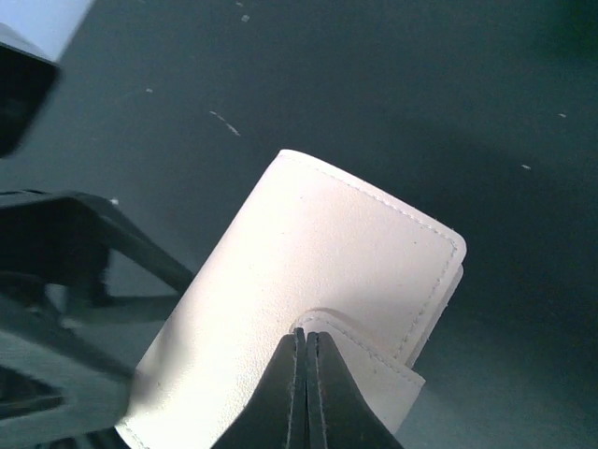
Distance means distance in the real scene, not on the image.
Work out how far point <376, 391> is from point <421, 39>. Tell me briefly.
Roughly 22.2 cm in a straight line.
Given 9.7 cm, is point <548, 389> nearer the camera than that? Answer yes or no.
No
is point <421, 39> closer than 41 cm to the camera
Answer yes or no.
Yes
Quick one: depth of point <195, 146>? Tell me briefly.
Estimated at 30.2 cm.
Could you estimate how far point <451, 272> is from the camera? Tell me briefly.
It's about 10.9 cm away.
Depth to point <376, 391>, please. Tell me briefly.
Depth: 9.8 cm.
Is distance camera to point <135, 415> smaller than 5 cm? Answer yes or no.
No
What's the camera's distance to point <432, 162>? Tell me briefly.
Estimated at 21.1 cm.
